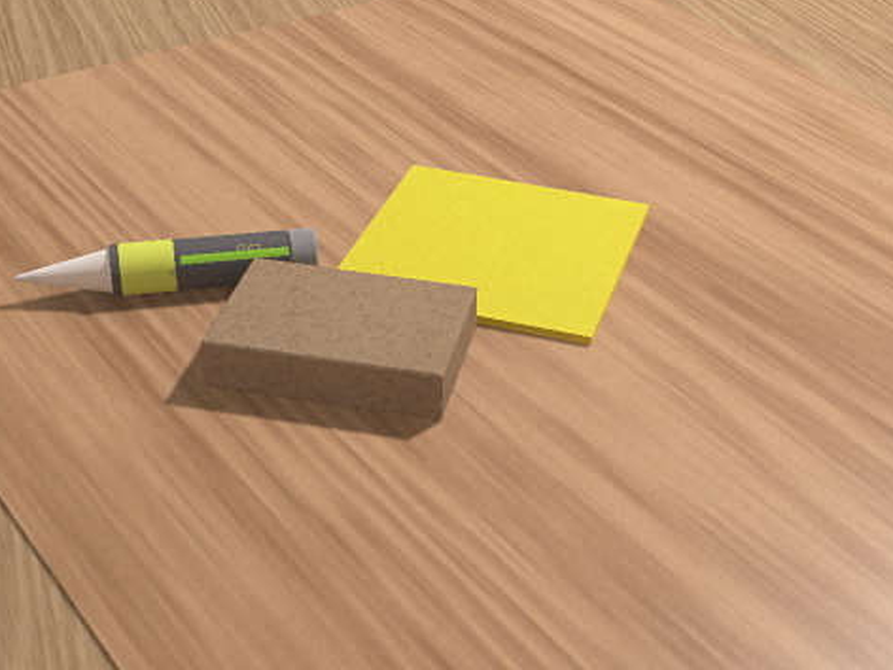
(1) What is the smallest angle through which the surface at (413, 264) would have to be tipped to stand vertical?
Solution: 90°
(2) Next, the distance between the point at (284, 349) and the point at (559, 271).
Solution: 0.119 meters
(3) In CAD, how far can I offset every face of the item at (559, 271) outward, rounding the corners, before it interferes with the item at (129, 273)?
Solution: 0.004 meters
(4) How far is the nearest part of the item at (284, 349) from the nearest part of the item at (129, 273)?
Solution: 0.004 meters
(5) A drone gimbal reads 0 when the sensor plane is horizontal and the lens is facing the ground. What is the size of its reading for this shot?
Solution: 56°
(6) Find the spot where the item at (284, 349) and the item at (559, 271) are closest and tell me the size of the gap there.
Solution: 0.004 meters
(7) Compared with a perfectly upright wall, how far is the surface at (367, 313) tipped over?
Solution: 90°
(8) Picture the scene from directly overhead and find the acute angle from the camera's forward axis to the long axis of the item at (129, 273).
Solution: 78°
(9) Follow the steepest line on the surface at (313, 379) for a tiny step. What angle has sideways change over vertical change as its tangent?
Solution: 0°
